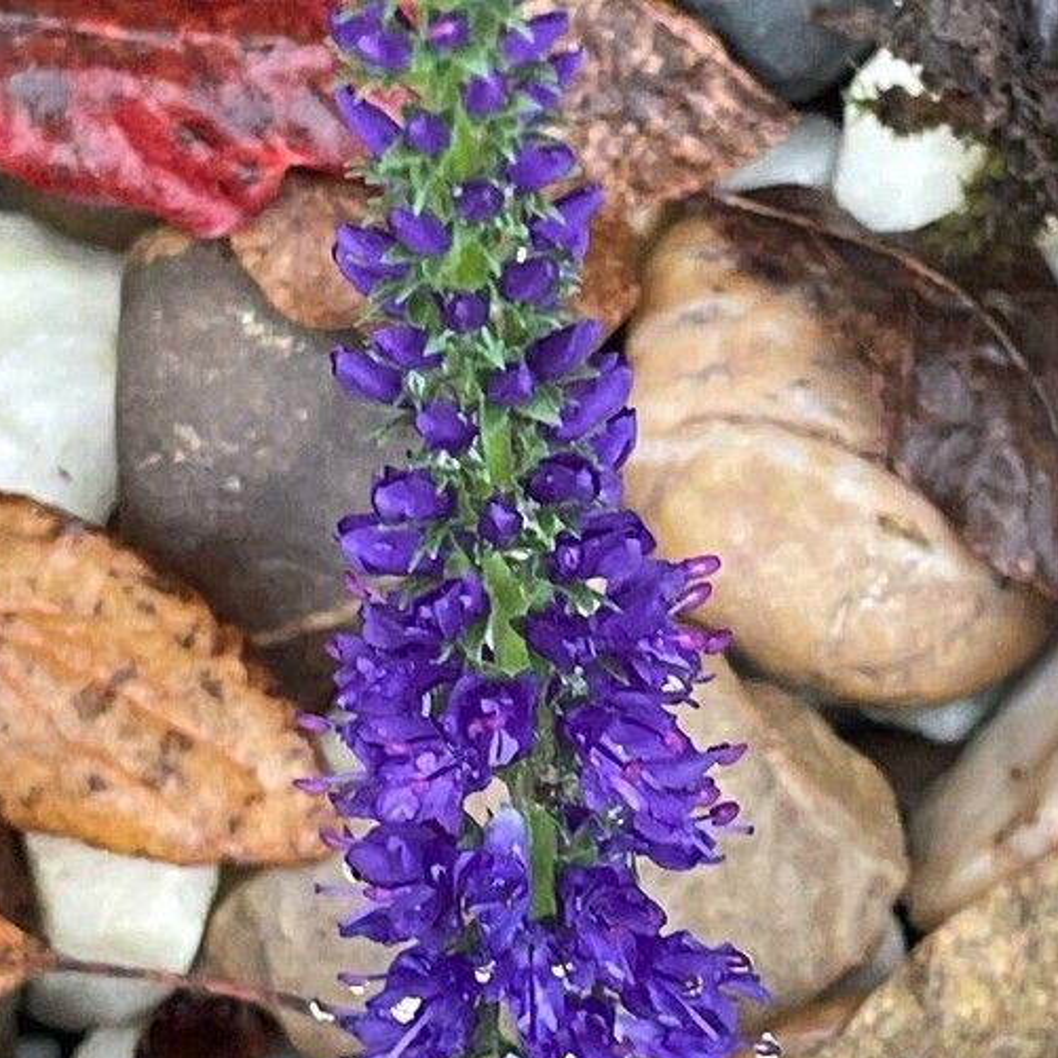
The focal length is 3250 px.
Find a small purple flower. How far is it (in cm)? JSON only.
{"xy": [493, 716], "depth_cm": 22.3}
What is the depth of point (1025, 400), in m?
0.319
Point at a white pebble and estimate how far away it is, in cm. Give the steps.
Location: (112, 926)
Opposite edges: (60, 1027), (148, 860)
Span in the image = sqrt((148 - 60)**2 + (1027 - 860)**2) = 189 px
Actual span ~ 1.9 cm
Depth = focal length * actual span / span in the image = 3250 * 1.9 / 189 = 32.7 cm
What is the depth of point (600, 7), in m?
0.322
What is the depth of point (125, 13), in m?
0.319
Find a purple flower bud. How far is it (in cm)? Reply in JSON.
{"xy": [596, 398], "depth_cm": 22.0}
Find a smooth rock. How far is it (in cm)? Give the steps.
Location: (801, 495)
Opposite edges: (649, 262), (949, 697)
Span in the image = sqrt((949 - 649)**2 + (697 - 262)**2) = 528 px
Actual span ~ 5.1 cm
Depth = focal length * actual span / span in the image = 3250 * 5.1 / 528 = 31.4 cm
